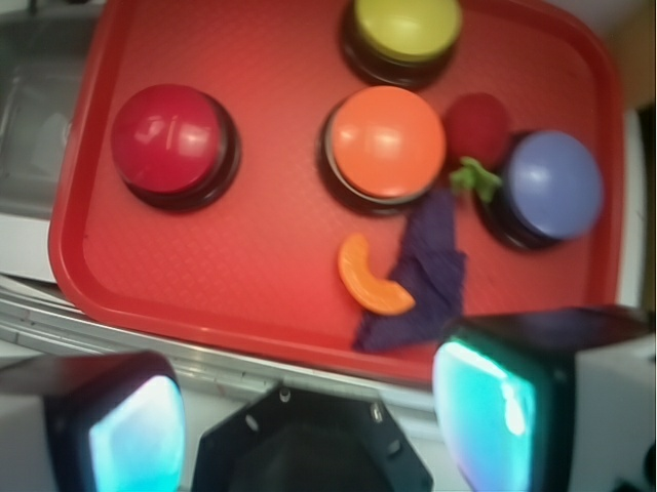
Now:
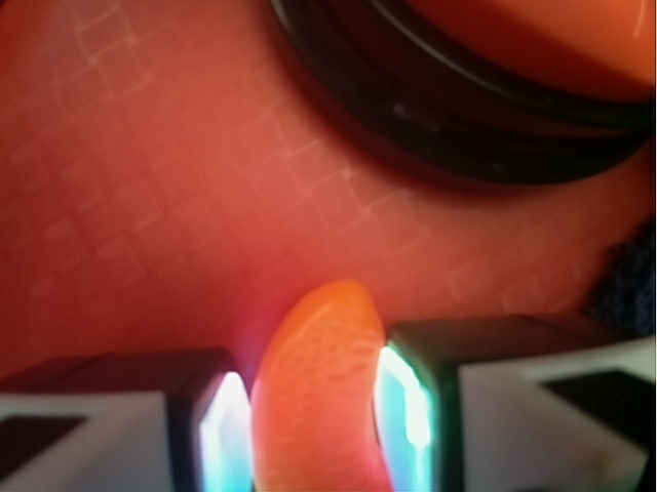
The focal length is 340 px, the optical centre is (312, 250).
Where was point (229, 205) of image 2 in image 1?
[319, 229]
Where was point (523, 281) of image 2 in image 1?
[401, 238]
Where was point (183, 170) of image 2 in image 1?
[306, 222]
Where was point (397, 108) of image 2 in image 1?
[358, 202]
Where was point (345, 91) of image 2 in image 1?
[346, 199]
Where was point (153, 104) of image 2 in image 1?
[296, 205]
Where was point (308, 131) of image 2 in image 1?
[337, 207]
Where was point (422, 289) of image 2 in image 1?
[373, 244]
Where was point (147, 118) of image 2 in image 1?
[295, 209]
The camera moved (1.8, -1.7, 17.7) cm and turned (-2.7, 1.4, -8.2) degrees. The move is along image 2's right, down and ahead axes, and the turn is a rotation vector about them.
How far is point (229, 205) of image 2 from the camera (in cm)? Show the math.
Same point in image 1: (319, 229)
Lens distortion: small
Without the rotation = (319, 229) rotated by (2.7, -1.4, 8.2) degrees = (315, 214)
Parallax in x = 315 - 229 = 86 px
Pixels from centre = 315 - 312 = 3 px
Depth = (focal length * move right - pixels from centre * move ahead) / parallax = (340 * 1.8 - 3 * 17.7) / 86 = (612 - 53.1) / 86 = 558.9 / 86 = 6.5 cm
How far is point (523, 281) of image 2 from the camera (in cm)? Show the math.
Same point in image 1: (401, 238)
Lens distortion: too large to triangulate
Estimated depth: about 6.4 cm
